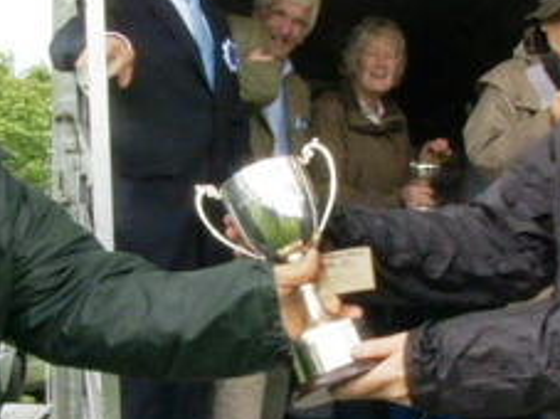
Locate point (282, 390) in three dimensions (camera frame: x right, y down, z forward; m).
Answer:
(0.01, 0.68, 4.71)

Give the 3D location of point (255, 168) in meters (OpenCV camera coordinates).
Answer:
(-0.05, -0.09, 2.78)

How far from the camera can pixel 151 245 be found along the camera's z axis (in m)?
3.82

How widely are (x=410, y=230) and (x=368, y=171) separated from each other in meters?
2.10

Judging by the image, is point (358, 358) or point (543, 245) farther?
point (543, 245)

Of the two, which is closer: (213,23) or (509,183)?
(509,183)

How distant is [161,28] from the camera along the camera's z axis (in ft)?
12.8

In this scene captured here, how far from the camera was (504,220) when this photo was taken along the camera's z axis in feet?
9.25

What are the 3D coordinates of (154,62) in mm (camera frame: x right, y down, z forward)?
(-389, -454, 3894)

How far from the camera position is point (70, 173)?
13.7 ft

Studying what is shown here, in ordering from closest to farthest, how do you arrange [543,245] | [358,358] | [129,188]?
[358,358] → [543,245] → [129,188]

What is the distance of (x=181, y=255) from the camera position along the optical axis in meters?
3.85

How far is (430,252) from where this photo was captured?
2.81 meters

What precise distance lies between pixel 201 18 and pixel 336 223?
1377mm

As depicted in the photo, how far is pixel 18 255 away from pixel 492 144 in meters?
2.15

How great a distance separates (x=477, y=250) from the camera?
9.21 ft

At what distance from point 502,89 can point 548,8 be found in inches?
12.6

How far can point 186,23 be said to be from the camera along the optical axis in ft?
13.0

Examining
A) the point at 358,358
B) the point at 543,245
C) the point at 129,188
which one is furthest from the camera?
the point at 129,188

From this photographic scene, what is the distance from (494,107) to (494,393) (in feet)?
7.63

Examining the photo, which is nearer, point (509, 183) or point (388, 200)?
point (509, 183)

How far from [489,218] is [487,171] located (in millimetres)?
1577

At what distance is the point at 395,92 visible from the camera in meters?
6.47
